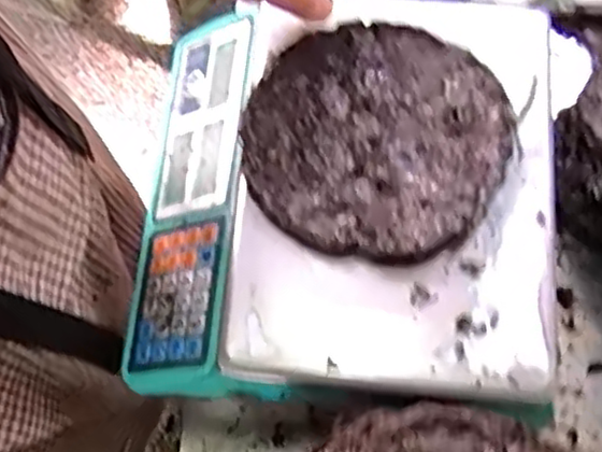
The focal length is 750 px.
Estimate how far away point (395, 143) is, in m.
0.54
